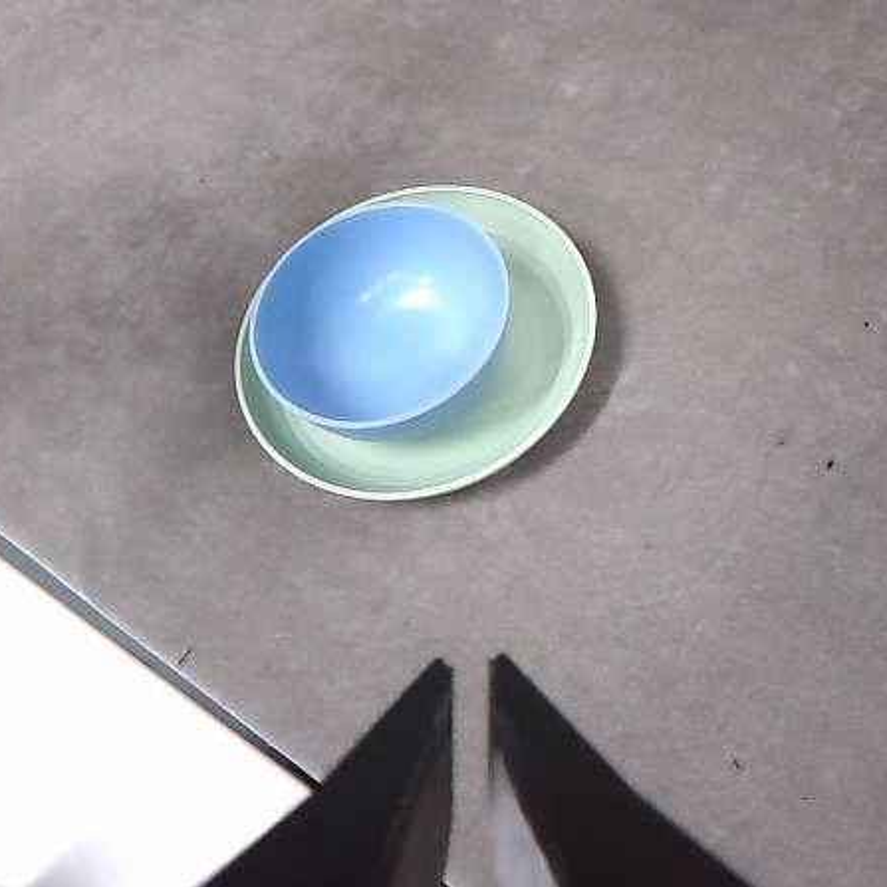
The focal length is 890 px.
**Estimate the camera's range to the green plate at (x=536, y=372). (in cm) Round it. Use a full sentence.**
The green plate at (x=536, y=372) has a depth from the camera of 47 cm.

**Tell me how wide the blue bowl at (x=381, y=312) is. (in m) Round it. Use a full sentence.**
The estimated width of the blue bowl at (x=381, y=312) is 0.13 m.

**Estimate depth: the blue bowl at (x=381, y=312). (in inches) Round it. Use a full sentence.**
The camera is separated from the blue bowl at (x=381, y=312) by 20 in.

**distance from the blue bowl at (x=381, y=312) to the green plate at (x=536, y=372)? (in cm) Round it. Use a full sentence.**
The actual distance between the blue bowl at (x=381, y=312) and the green plate at (x=536, y=372) is close to 10 cm.

